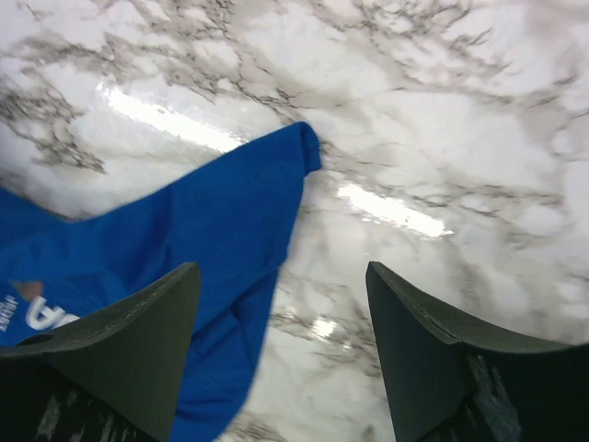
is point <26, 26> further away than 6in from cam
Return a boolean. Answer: True
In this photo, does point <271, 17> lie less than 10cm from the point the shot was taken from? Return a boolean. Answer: False
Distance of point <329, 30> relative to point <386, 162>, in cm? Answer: Straight line: 12cm.
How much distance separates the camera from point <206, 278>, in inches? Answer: About 12in from the camera.
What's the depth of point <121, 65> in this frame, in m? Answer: Roughly 0.32m from the viewpoint.
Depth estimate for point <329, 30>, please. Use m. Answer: That's 0.31m.
